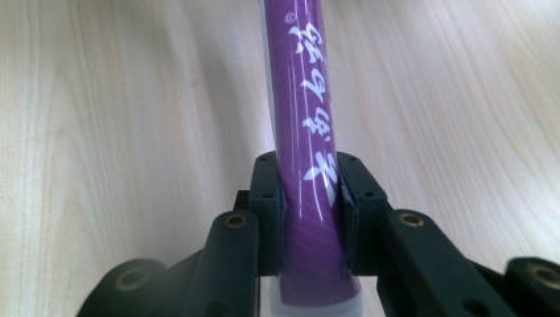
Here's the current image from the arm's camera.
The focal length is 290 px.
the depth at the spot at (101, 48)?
7.4 inches.
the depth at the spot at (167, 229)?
6.5 inches.
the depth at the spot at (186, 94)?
7.4 inches.
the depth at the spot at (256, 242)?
2.5 inches.
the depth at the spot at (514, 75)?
9.3 inches.
